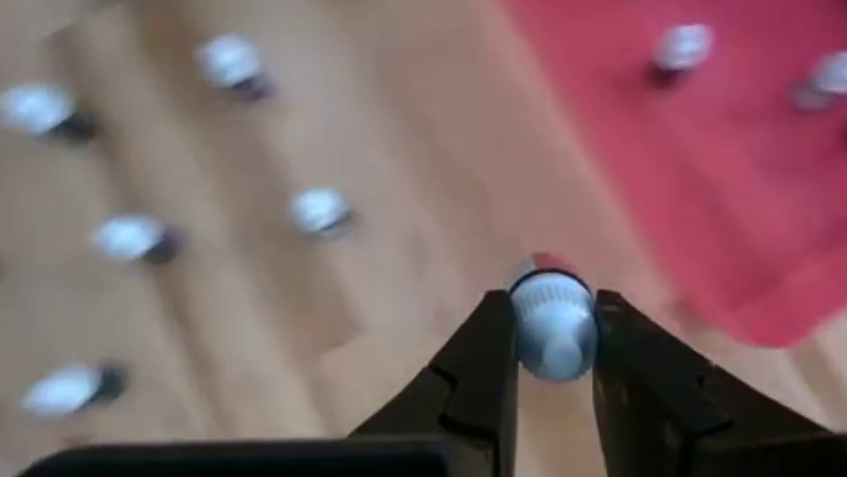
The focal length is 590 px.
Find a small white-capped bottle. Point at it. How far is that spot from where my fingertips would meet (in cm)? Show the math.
Where the fingertips would meet: pixel (557, 314), depth ≈ 10.9 cm
Small white-capped bottle: pixel (846, 71), depth ≈ 27.7 cm
Forward = object depth - fingertip depth = 27.7 - 10.9 = 16.8 cm
Right of the fingertips ≈ 15.4 cm
Down from the fingertips ≈ -8.7 cm
Straight-line distance = √(forward² + right² + down²) = √(16.8² + 15.4² + (-8.7)²) = 24.4 cm
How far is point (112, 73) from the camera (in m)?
0.319
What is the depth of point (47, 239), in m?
0.303
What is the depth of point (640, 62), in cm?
32.2
